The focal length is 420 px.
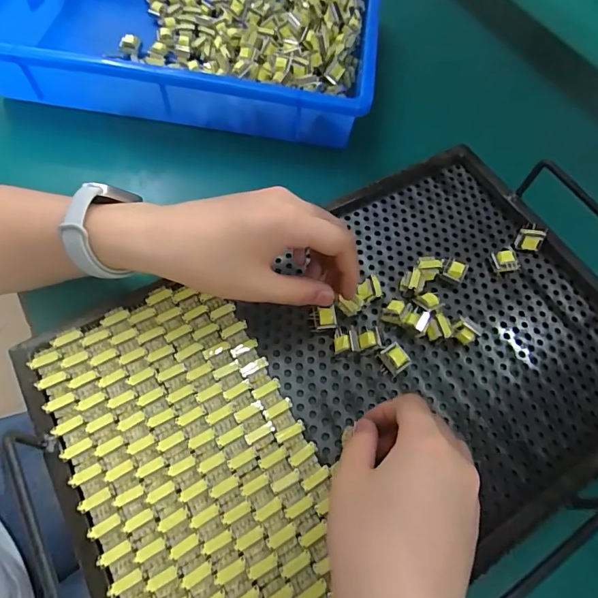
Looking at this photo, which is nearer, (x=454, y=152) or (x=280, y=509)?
(x=280, y=509)

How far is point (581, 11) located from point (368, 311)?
54.5 cm

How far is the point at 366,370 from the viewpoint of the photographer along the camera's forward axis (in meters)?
0.313

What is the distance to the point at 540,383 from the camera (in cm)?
31.7

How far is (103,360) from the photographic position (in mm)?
287

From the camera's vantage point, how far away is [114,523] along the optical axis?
0.805 feet

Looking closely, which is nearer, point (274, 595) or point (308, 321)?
point (274, 595)

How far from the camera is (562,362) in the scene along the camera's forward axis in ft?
1.065

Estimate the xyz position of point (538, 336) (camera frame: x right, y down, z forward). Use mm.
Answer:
(192, 30, 333)

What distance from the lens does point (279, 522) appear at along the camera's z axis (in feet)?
0.829

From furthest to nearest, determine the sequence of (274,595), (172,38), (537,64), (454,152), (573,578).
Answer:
(537,64), (172,38), (454,152), (573,578), (274,595)

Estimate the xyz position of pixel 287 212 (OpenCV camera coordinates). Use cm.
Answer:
(-0.7, -5.2, 24.9)

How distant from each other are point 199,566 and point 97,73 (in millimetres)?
387

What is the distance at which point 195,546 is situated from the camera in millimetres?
244

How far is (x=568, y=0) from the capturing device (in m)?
0.551

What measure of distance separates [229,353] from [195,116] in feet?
0.785

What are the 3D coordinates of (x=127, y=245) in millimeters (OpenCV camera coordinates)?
(-105, -33, 253)

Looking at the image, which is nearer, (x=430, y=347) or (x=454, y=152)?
(x=430, y=347)

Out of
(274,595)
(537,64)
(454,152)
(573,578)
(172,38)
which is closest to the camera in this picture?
(274,595)

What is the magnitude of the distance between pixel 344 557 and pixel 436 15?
572 mm

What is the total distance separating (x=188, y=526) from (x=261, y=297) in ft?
0.473

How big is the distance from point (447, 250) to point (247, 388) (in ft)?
0.687

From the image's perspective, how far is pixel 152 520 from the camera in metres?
0.248
